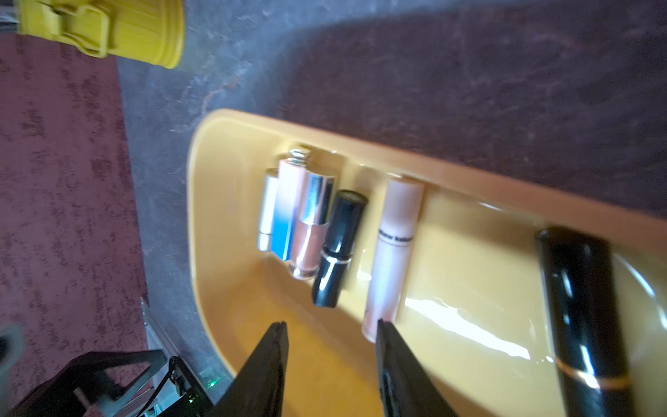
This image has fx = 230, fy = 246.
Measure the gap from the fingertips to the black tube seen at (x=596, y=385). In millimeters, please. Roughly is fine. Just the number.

96

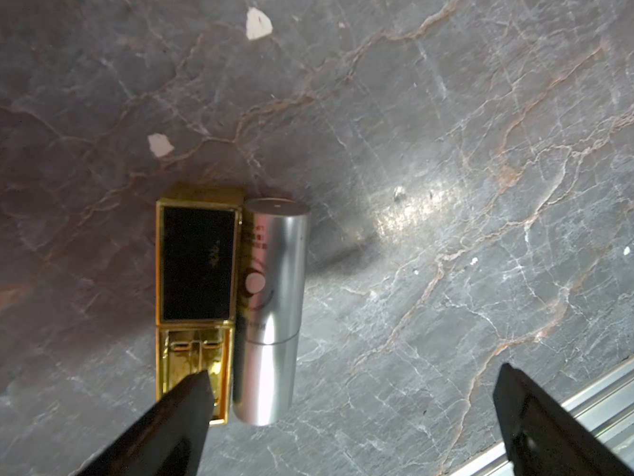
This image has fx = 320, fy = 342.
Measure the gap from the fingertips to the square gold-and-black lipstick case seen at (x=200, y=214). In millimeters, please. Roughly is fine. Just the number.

66

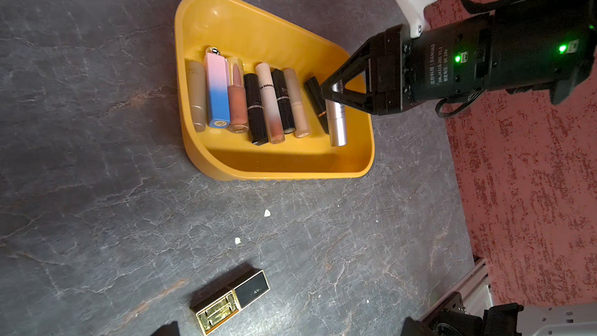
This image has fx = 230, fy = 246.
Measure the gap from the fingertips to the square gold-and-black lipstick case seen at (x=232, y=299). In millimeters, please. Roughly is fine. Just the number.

151

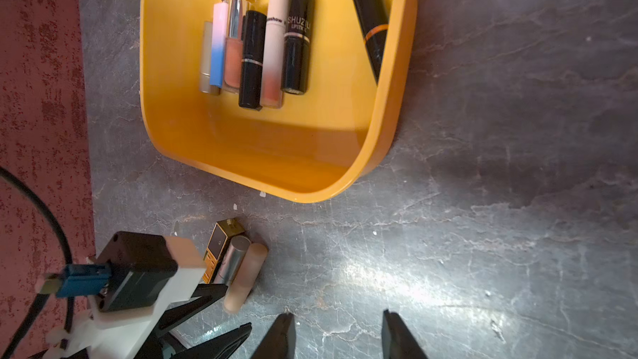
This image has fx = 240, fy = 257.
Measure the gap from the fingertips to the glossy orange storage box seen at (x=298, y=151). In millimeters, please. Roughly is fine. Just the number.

153

